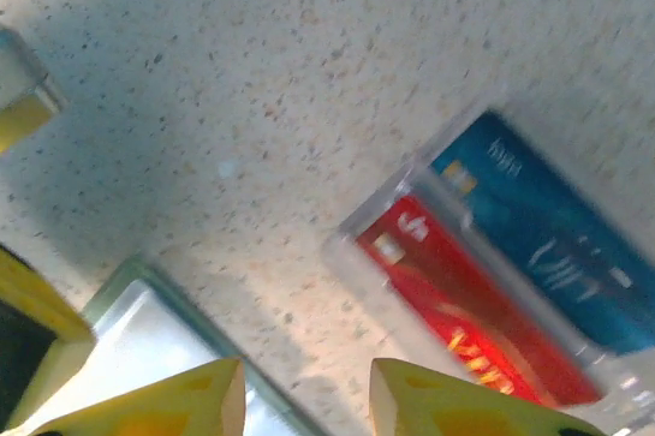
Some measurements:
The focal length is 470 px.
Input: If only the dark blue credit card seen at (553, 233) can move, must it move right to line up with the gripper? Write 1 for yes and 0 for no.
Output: 0
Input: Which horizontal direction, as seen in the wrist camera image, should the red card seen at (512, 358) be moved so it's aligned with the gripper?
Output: left
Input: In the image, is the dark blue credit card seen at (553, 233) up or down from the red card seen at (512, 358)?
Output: up
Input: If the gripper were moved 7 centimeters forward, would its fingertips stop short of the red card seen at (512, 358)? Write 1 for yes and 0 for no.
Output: 0
